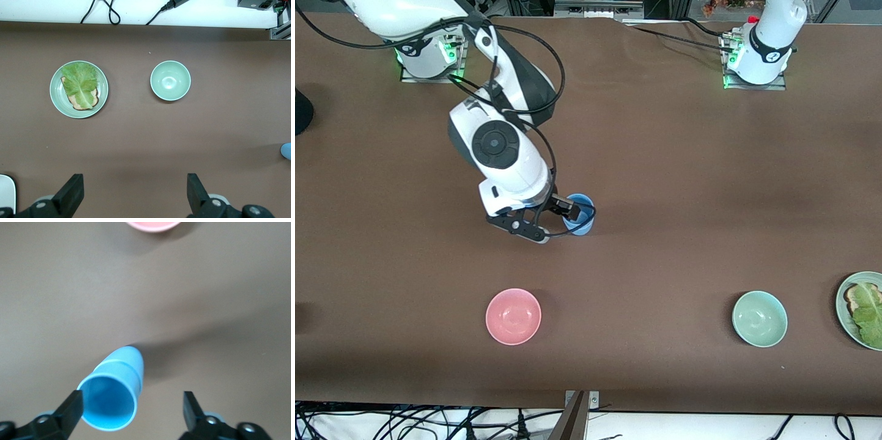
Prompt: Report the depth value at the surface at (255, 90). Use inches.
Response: 25.7

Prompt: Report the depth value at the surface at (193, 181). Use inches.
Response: 5.2

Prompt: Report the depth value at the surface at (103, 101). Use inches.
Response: 24.1

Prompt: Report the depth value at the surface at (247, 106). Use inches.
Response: 25.5

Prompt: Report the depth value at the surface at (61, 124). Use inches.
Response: 24.5

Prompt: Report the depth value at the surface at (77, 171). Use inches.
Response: 24.3

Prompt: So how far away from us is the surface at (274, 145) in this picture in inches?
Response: 25.5

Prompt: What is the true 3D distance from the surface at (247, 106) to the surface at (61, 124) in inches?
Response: 26.8

